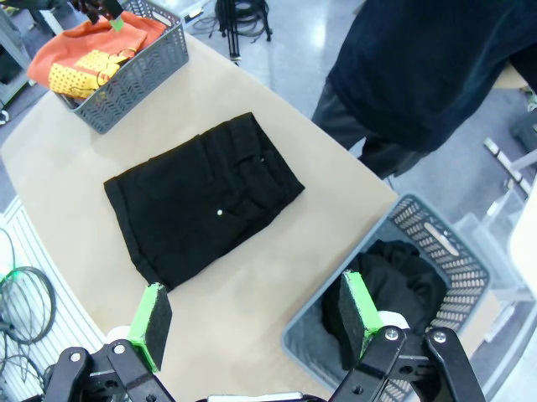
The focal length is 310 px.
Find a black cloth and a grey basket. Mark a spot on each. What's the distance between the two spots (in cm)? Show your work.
Black cloth: pixel (189, 204), depth ≈ 52.5 cm
Grey basket: pixel (413, 222), depth ≈ 48.7 cm
Difference across the image ≈ 39.0 cm
Depth difference = 52.5 − 48.7 = 3.8 cm
Distance = √(difference across the image² + depth difference²) = √(39.0² + 3.8²) = 39.2 cm
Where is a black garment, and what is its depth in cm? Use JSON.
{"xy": [404, 285], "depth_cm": 40.1}
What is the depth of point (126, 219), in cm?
52.6
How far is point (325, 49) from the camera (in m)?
1.72
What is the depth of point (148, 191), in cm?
53.5
